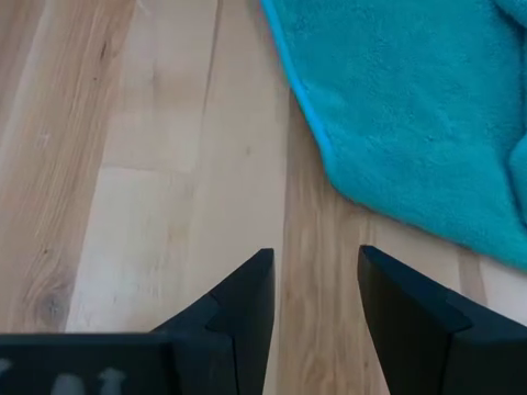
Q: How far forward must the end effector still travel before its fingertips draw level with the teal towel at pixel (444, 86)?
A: 0.126 m.
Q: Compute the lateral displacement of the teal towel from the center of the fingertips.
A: 0.086 m to the right.
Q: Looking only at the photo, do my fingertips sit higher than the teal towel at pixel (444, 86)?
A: No.
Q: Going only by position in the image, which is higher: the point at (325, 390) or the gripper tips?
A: The gripper tips.
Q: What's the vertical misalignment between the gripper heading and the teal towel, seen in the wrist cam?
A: 0.048 m up.
